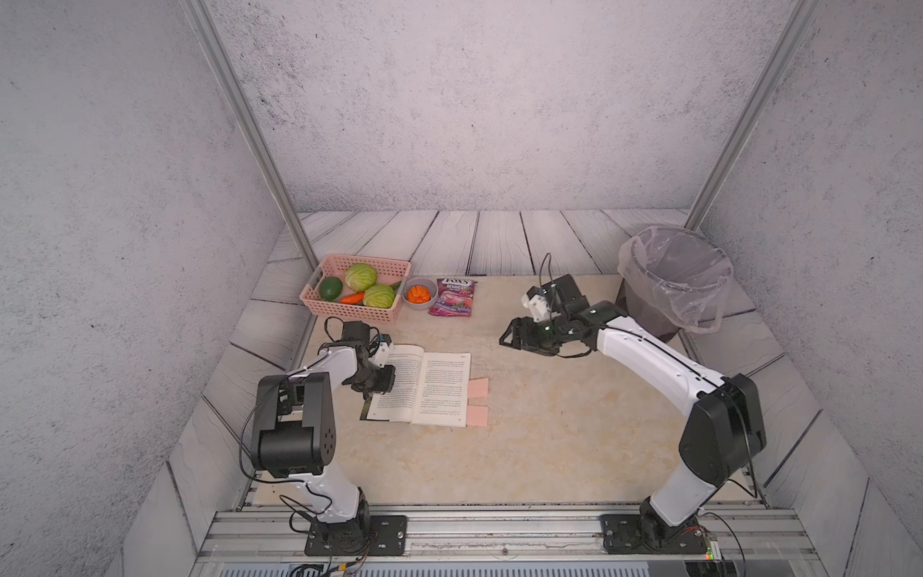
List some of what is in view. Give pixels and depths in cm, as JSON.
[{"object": "dark green avocado", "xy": [330, 287], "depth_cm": 115.8}, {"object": "purple snack packet", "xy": [453, 297], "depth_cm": 114.8}, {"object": "orange carrot", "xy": [355, 298], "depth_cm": 113.1}, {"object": "small bowl with orange food", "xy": [418, 293], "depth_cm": 110.2}, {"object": "silver aluminium frame rail", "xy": [438, 533], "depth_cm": 75.9}]
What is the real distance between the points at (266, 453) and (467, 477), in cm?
47.9
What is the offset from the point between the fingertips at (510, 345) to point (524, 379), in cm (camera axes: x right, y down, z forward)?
5.3, 10.8, 14.6
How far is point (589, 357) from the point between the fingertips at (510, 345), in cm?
20.1
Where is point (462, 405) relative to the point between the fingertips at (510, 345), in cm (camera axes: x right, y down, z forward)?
-11.4, 16.1, 7.8
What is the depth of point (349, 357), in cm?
67.7
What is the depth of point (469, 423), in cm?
90.0
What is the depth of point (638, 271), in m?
0.894
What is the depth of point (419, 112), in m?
0.879
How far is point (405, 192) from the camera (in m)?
1.034
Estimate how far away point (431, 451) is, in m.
0.869
